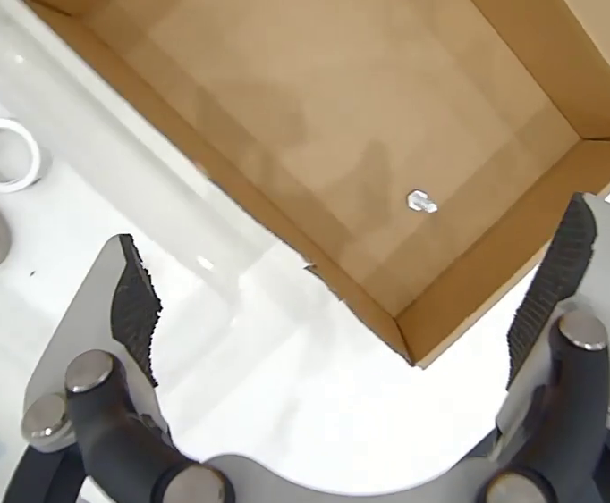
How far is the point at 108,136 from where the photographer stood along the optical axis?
304mm

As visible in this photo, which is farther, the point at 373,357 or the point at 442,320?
the point at 373,357

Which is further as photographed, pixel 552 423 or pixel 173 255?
pixel 173 255

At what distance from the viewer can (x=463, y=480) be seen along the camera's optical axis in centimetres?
6.1

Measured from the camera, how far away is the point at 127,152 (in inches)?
12.07

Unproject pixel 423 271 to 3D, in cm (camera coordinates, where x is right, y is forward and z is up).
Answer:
(8.6, 32.4, -1.7)

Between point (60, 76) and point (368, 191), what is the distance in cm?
21.9

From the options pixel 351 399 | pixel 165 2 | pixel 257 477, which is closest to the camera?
pixel 257 477

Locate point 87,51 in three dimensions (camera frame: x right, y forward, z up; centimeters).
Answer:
(-12.4, 24.5, 11.2)

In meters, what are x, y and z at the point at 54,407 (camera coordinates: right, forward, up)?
(-0.046, 0.085, -0.028)

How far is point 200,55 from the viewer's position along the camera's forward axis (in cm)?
28.6

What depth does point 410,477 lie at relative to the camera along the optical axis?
0.382 meters

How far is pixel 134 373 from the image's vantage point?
0.089m

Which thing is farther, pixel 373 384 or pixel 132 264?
pixel 373 384

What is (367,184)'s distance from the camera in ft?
1.010

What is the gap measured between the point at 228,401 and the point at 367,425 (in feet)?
0.378

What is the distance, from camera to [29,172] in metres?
0.299

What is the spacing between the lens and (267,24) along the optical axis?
0.921ft

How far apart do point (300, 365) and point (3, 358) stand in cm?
22.1

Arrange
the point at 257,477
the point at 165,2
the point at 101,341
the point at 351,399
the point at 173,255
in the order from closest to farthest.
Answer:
1. the point at 257,477
2. the point at 101,341
3. the point at 165,2
4. the point at 173,255
5. the point at 351,399

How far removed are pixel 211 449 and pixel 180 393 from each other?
5.8 centimetres

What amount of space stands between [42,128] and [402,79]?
0.806 ft

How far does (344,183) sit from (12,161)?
0.225 metres
